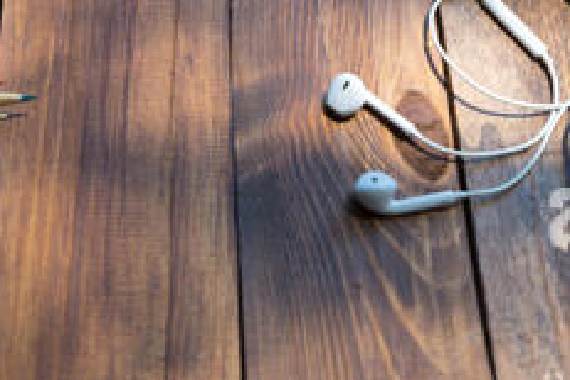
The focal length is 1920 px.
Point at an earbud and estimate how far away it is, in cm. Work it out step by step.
Position in the image: (388, 203)
Edge pixels: (354, 191), (460, 201)
Size in the image = √((460 - 354)² + (201 - 191)²) = 106 px
Real size ≈ 4.1 cm
Depth = focal length · real size / size in the image = 1920 · 4.1 / 106 = 74.3 cm
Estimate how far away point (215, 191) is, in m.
0.744
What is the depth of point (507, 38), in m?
0.782
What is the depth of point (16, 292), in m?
0.724
